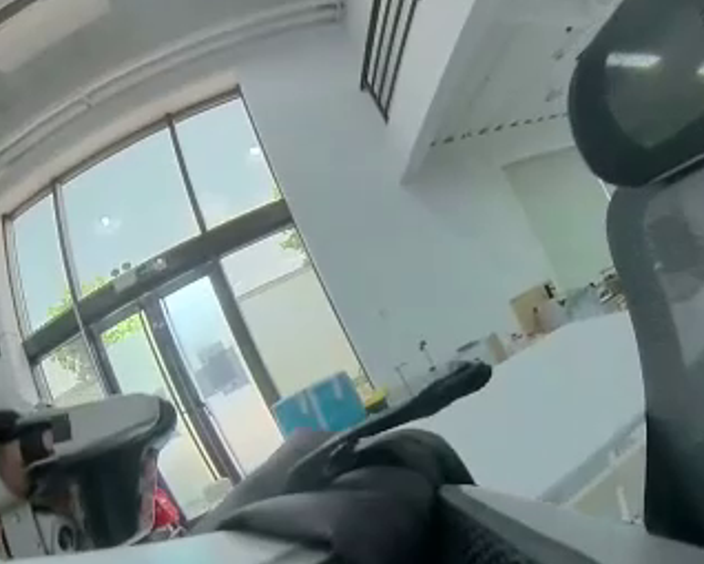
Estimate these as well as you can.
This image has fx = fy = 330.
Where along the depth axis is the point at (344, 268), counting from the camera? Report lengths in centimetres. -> 329 cm.
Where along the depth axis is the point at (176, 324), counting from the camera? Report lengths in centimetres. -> 337 cm.
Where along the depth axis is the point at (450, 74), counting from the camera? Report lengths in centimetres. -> 196 cm.
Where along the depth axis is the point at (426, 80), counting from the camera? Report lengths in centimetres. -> 216 cm.
